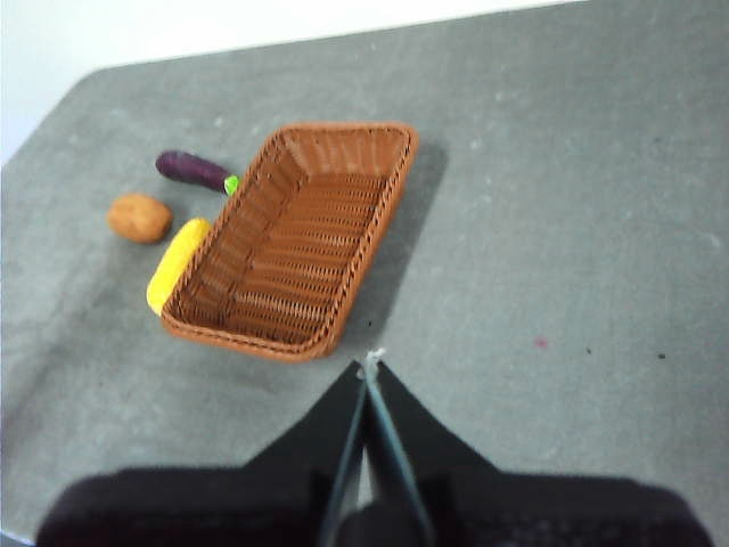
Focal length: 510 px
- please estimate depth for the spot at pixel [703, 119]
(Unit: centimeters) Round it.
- 52 centimeters
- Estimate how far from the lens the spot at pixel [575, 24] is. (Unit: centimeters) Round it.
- 66 centimeters
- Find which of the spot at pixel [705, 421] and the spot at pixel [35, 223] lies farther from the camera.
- the spot at pixel [35, 223]
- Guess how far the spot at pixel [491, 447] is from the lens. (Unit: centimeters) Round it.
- 40 centimeters
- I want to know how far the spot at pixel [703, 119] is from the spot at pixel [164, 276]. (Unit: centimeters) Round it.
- 58 centimeters
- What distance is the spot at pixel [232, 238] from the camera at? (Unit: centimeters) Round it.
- 56 centimeters
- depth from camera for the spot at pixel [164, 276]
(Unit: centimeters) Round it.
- 56 centimeters
